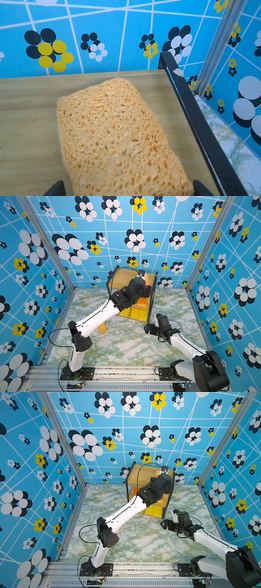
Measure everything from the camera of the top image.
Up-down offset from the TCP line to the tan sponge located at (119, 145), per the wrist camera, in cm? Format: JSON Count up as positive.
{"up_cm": 1.8}
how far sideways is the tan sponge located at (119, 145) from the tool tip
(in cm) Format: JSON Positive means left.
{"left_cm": 0.5}
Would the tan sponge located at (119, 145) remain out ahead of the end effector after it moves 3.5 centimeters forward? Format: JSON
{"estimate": false}
